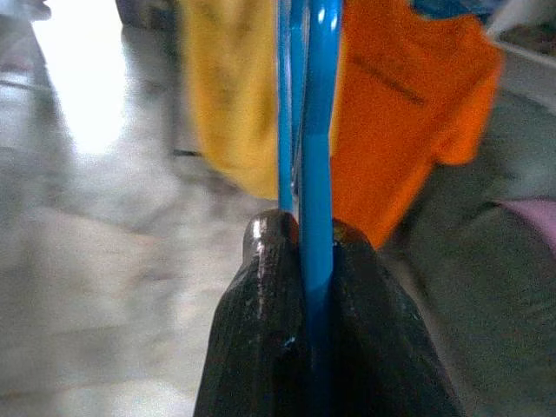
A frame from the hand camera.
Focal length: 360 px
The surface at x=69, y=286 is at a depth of 31.1 inches.
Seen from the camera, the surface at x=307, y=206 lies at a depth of 2.8 inches.
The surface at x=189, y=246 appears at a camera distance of 36.4 inches.
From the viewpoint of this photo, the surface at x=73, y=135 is 42.6 inches away.
